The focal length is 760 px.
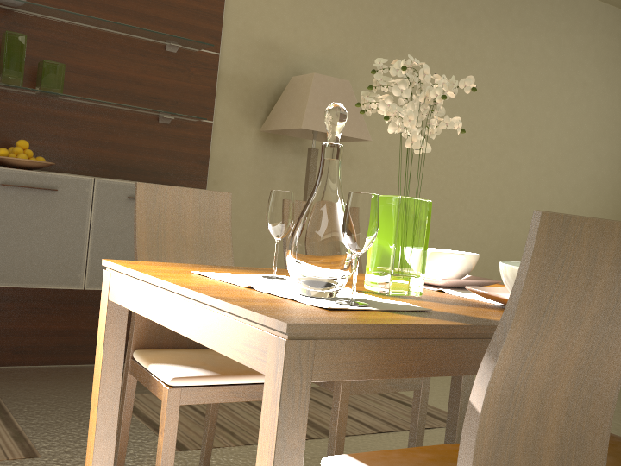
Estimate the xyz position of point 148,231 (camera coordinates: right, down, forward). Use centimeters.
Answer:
(-54, 0, 257)

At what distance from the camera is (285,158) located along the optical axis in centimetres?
490

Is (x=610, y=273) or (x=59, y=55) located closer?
(x=610, y=273)

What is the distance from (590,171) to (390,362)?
18.5 ft

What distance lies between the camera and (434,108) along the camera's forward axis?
217 inches

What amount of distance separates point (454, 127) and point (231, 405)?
2.20 metres

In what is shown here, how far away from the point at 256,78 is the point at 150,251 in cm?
242

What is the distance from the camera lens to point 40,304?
412 centimetres

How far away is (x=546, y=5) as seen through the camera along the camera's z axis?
19.9ft

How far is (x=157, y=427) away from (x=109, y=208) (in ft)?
4.02

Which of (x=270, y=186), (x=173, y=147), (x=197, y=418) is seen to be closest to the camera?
(x=197, y=418)

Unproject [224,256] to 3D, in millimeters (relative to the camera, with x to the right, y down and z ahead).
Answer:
(-302, 84, 2703)

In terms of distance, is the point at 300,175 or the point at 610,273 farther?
the point at 300,175

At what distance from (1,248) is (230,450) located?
1526 millimetres

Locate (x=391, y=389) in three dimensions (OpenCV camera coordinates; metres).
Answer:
(0.28, 0.54, 2.63)

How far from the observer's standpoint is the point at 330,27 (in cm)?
500

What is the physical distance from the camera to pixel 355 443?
331 cm

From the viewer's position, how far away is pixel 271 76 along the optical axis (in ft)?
15.7

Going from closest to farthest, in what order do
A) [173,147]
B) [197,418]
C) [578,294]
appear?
1. [578,294]
2. [197,418]
3. [173,147]

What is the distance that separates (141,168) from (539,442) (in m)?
3.40

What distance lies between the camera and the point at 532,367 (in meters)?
1.28

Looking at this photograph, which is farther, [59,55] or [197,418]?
[59,55]

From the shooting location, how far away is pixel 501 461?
4.23 ft
